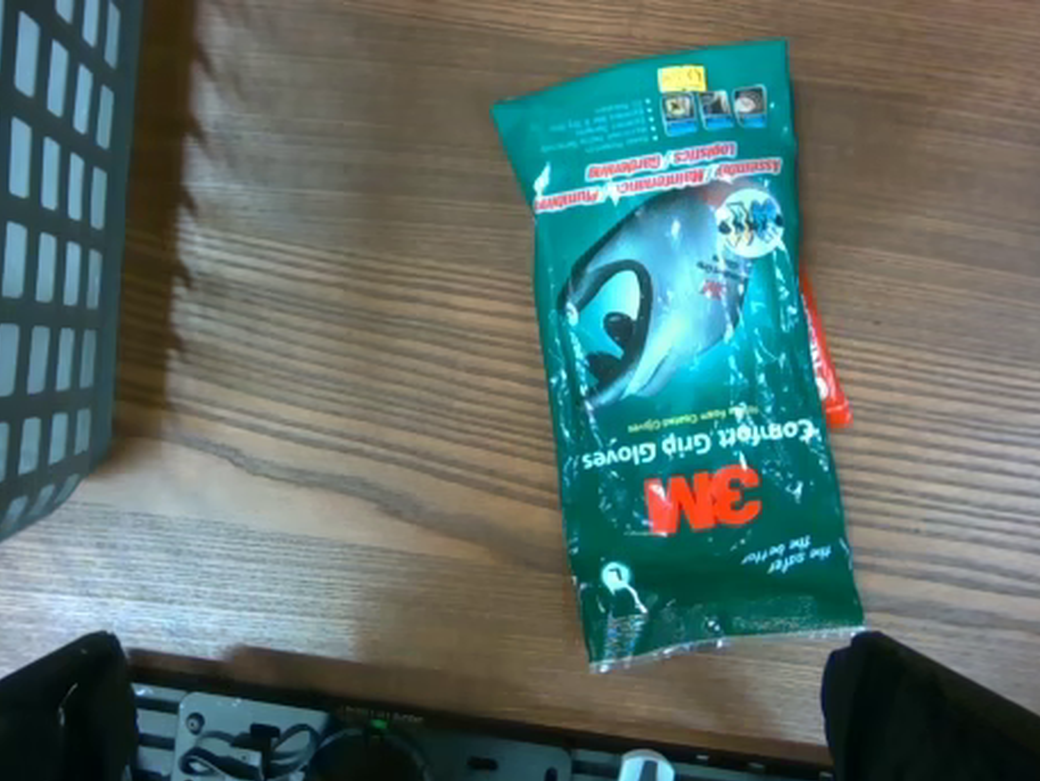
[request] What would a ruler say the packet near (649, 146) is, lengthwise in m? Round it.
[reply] around 0.28 m
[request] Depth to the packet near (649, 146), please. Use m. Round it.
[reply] around 0.34 m
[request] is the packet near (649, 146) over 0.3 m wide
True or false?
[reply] false
